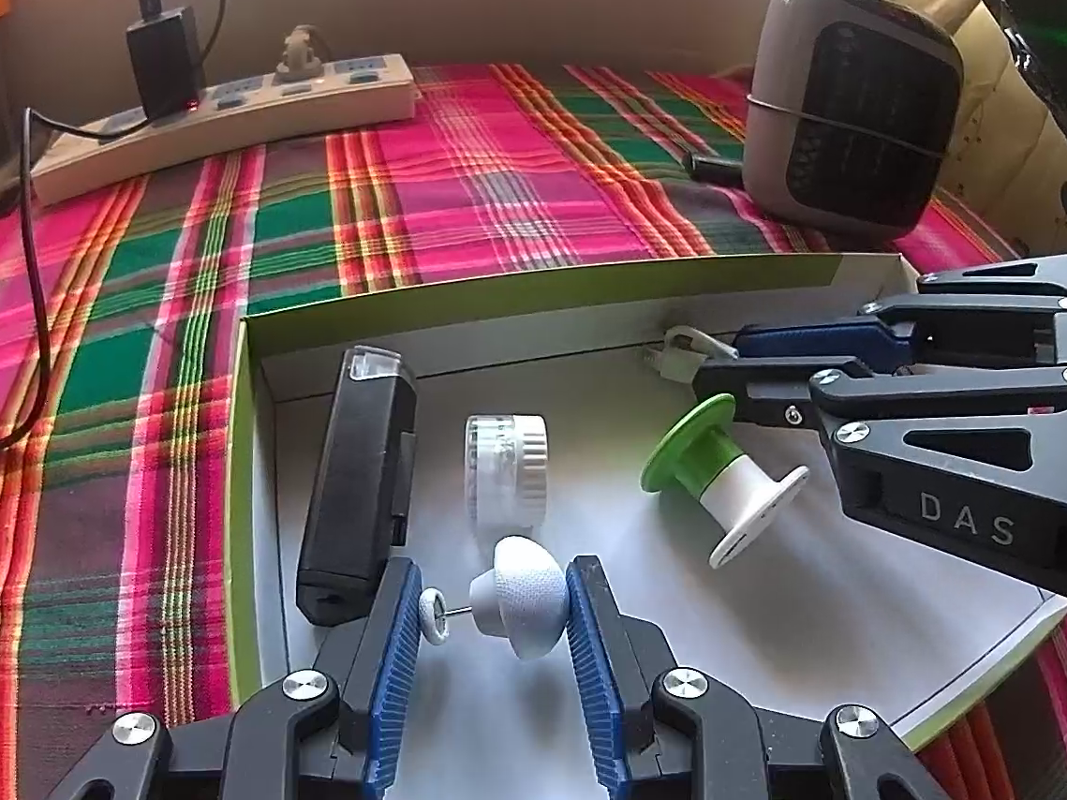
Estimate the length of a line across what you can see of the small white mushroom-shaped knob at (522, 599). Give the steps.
Real size ≈ 1.9 cm
Opposite edges: (497, 635), (553, 557)
Apparent size = sqrt((553 - 497)^2 + (635 - 557)^2) = 96 px
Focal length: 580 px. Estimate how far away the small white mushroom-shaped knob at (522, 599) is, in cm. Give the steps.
Distance = focal length * real size / apparent size = 580 * 1.9 / 96 = 11.5 cm
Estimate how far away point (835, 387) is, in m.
0.11
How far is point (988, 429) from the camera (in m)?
0.08
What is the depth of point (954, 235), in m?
0.29
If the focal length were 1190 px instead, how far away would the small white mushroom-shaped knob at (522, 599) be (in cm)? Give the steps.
Distance = focal length * real size / apparent size = 1190 * 1.9 / 96 = 23.6 cm
